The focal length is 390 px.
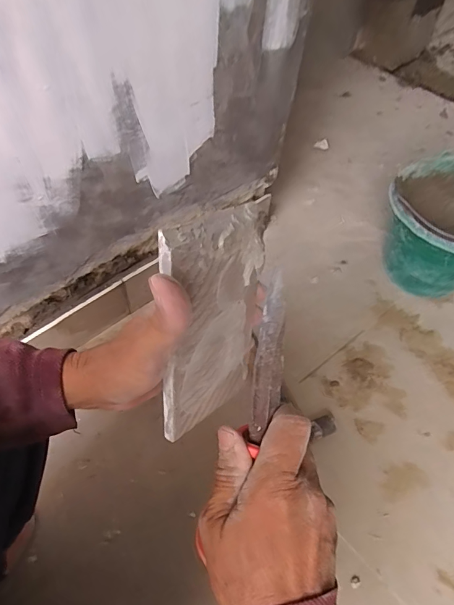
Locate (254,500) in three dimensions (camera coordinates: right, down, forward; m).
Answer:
(0.014, 0.110, 0.196)

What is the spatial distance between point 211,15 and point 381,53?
3.740 ft

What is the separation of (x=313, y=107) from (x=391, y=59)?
1.149 feet

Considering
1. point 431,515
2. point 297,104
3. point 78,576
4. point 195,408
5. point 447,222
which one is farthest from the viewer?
point 297,104

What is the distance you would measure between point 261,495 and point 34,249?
0.50 meters

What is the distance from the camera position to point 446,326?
85.6cm

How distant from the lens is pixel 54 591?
479 mm

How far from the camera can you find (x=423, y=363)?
795mm

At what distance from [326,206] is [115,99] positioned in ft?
2.18

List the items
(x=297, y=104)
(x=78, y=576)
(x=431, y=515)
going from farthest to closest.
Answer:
(x=297, y=104) → (x=431, y=515) → (x=78, y=576)

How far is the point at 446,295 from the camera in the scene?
88.9cm

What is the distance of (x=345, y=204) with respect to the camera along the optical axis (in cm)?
108.6

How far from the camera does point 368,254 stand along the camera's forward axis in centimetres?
98.0

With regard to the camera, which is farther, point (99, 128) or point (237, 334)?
point (99, 128)

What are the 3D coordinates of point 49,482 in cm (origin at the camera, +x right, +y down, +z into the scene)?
(-29.9, 30.4, 56.5)

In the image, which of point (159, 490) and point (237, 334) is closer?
point (237, 334)

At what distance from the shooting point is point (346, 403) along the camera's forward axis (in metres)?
0.73

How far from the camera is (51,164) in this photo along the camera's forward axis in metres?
0.51

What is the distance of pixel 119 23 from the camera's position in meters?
0.49

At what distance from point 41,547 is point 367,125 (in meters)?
1.37

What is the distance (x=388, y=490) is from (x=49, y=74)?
29.29 inches

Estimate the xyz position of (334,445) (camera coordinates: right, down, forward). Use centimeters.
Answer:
(18.6, 26.6, 68.0)

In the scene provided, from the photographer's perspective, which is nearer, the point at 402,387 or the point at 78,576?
the point at 78,576
